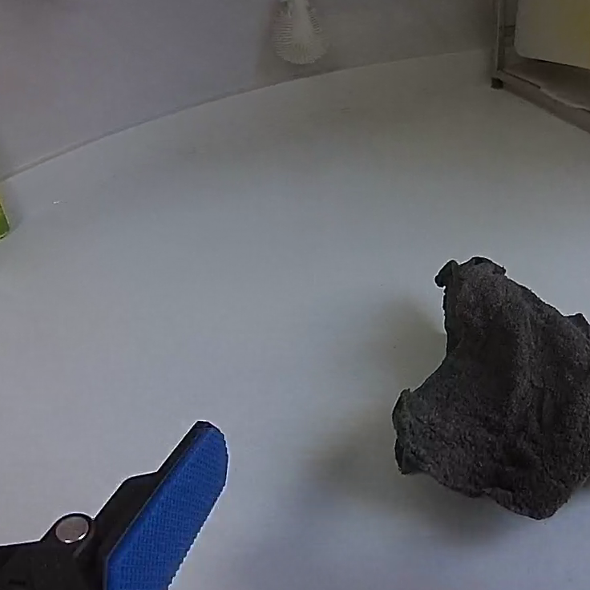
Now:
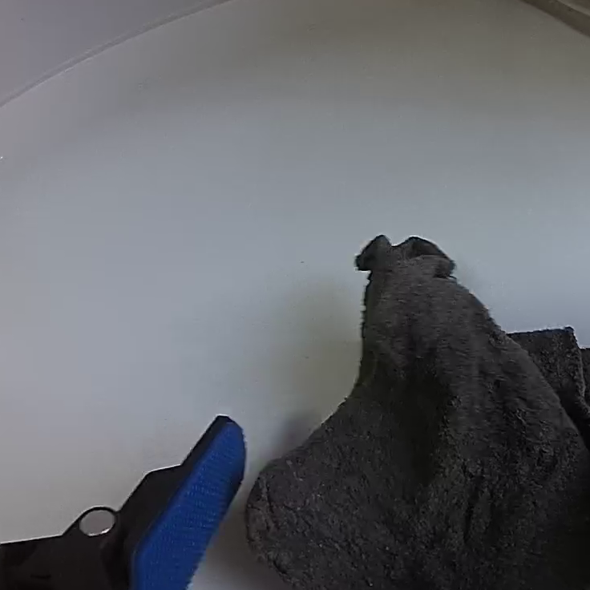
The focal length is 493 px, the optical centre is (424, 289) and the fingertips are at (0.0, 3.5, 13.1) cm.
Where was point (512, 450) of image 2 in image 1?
[560, 367]
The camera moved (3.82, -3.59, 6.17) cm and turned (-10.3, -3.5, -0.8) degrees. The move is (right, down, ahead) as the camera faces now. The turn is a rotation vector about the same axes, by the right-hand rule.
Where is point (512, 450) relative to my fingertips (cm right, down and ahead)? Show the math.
In image 1: (560, 367)
Lens distortion: small
With the camera's turn undone = (560, 367) rotated by (10.3, 3.5, 0.8) degrees = (591, 280)
Parallax in y = 280 − 450 = -170 px
Pixels from centre = 280 − 289 = -9 px
Depth = (focal length × move down − pixels from centre × move ahead) / parallax = (493 × (-3.59) − (-9) × 6.17) / (-170) = (-1769.87 − (-55.53)) / (-170) = -1714.34 / (-170) = 10.1 cm
Right of the camera ≈ 1.9 cm
Down from the camera ≈ 3.5 cm
From the fingertips = (right, down, depth) − fingertips = (1.9, 3.5, 10.1) − (0.0, 3.5, 13.1) = (1.9, 0.0, -3.0) cm
Is that point where the fingertips would close? maybe
